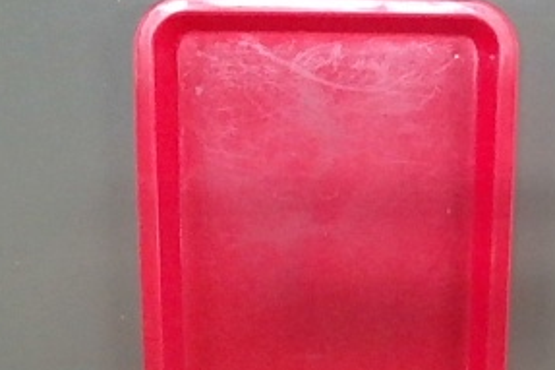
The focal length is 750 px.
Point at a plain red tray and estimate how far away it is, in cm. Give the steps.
Location: (329, 138)
Endpoints: (140, 223), (509, 226)
Span in the image = √((509 − 140)² + (226 − 223)²) = 369 px
Actual span ≈ 26.4 cm
Depth = focal length × actual span / span in the image = 750 × 26.4 / 369 = 53.7 cm
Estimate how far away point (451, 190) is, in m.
0.558
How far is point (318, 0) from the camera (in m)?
0.515
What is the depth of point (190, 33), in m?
0.535
